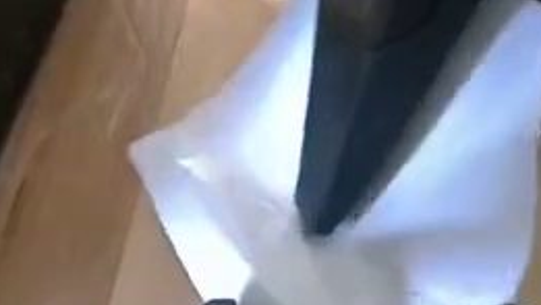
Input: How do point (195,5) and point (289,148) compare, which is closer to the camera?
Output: Point (289,148).
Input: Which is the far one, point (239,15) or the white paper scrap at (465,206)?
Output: Point (239,15).
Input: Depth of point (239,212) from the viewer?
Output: 0.111 metres.
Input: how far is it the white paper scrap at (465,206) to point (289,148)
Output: 0.031 metres.
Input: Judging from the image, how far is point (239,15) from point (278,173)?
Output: 0.035 metres.
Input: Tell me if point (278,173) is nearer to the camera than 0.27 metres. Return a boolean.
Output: True
